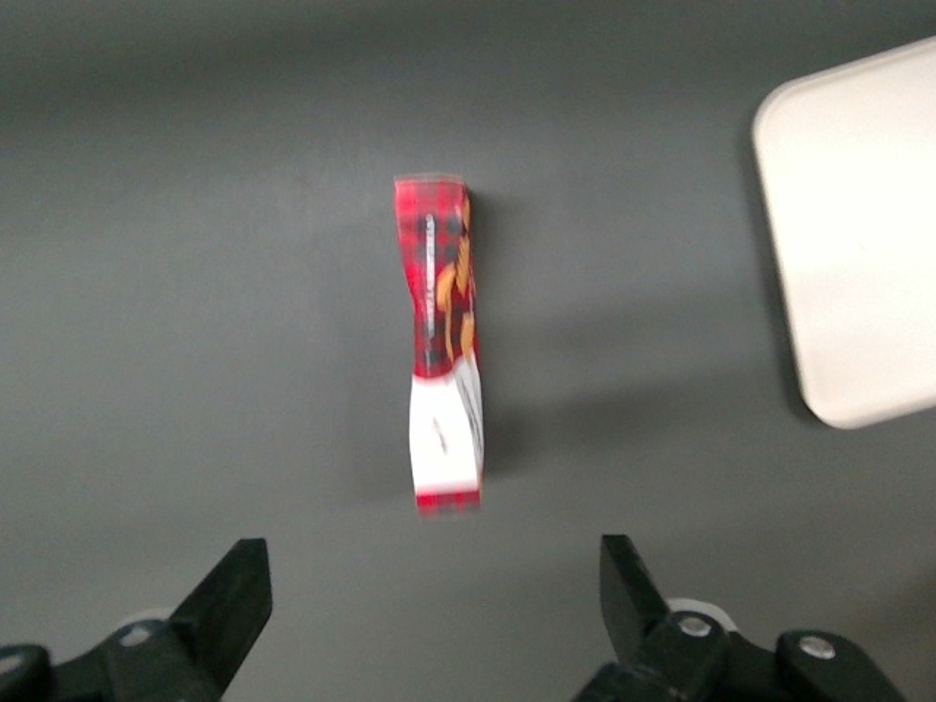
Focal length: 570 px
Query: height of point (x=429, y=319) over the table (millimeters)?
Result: It's 106mm up.
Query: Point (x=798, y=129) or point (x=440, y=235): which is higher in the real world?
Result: It's point (x=440, y=235).
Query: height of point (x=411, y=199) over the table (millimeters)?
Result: It's 100mm up.
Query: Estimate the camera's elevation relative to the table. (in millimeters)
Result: The camera is at 443mm.
